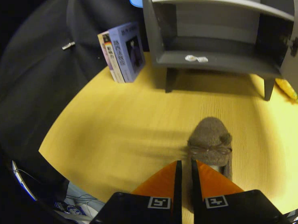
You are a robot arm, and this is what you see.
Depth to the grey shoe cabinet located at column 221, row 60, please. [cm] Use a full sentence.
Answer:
The grey shoe cabinet located at column 221, row 60 sits 26.9 cm from the camera.
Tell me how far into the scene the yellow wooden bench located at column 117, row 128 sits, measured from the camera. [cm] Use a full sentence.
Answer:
The distance from the camera to the yellow wooden bench located at column 117, row 128 is 35.1 cm.
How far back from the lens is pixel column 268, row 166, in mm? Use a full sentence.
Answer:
The distance between the lens and pixel column 268, row 166 is 175 mm.
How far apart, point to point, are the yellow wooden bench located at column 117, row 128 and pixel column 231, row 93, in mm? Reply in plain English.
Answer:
Straight-line distance, the yellow wooden bench located at column 117, row 128 to pixel column 231, row 93: 355 mm.
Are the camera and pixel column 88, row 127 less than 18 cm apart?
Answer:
No
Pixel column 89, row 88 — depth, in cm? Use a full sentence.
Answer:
The estimated depth of pixel column 89, row 88 from the camera is 53.9 cm.
